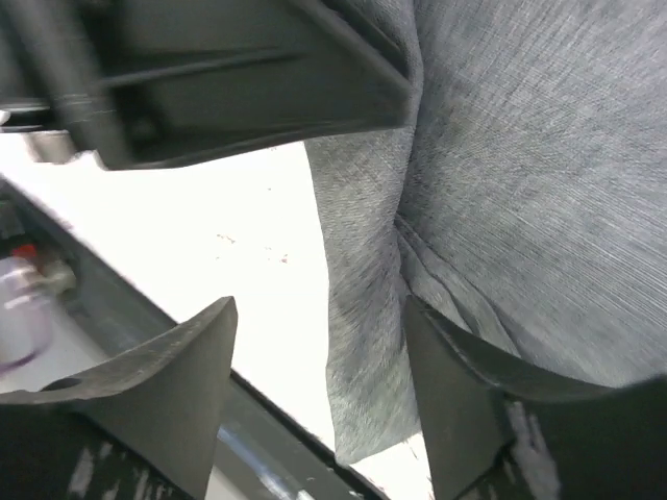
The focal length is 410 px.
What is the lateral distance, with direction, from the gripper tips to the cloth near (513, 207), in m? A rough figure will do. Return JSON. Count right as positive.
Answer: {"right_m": 0.08}
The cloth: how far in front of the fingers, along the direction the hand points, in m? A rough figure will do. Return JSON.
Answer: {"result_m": 0.03}
